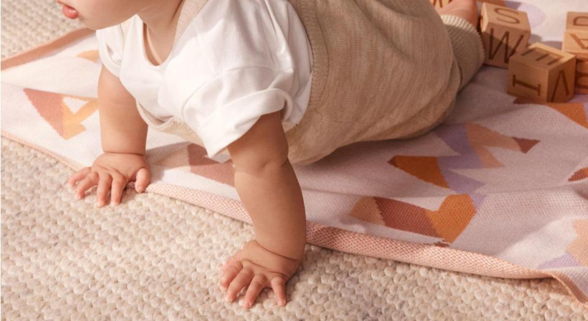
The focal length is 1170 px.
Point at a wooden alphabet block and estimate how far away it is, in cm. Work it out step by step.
Location: (542, 74)
Opposite edges: (508, 71), (573, 77)
Span in the image = √((573 - 508)² + (77 - 71)²) = 65 px
True span ≈ 5.7 cm
Distance = focal length · true span / span in the image = 1170 · 5.7 / 65 = 102.6 cm
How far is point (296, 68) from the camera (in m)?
0.828
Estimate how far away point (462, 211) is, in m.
0.883
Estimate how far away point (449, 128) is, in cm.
99.9
